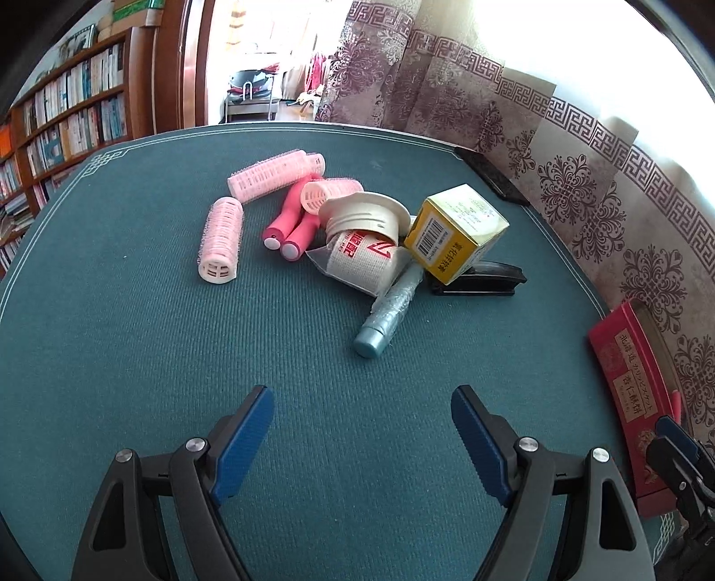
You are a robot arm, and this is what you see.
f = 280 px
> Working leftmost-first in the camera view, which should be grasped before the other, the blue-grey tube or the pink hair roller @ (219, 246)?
the pink hair roller
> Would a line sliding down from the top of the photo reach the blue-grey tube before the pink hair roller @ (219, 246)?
no
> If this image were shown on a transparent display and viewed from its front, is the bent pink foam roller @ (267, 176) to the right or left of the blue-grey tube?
left
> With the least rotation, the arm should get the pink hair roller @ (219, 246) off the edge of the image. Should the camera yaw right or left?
right
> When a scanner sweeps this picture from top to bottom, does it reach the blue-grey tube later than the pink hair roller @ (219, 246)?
yes
